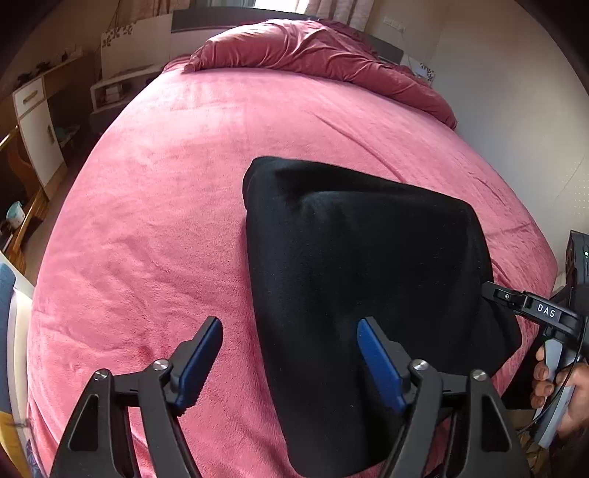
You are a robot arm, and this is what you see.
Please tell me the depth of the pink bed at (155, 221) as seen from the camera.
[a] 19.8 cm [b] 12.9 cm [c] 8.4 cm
a
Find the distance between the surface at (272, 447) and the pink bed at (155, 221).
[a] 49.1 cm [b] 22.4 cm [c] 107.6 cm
b
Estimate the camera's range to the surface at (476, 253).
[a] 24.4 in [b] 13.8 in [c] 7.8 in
c
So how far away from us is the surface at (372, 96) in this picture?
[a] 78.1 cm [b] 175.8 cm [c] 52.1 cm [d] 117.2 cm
a
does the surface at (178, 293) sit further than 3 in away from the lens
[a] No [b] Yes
b
